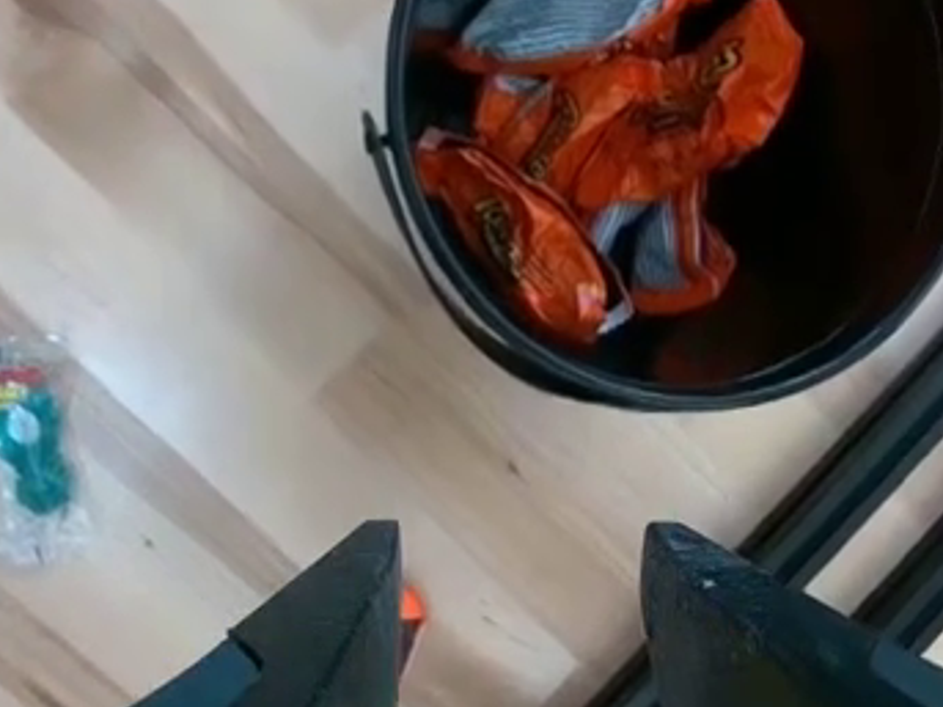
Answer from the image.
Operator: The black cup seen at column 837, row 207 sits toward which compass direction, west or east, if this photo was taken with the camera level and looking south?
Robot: west
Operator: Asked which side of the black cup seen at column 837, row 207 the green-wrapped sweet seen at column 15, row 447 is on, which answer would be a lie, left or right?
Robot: right
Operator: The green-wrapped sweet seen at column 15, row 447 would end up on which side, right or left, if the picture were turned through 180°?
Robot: right
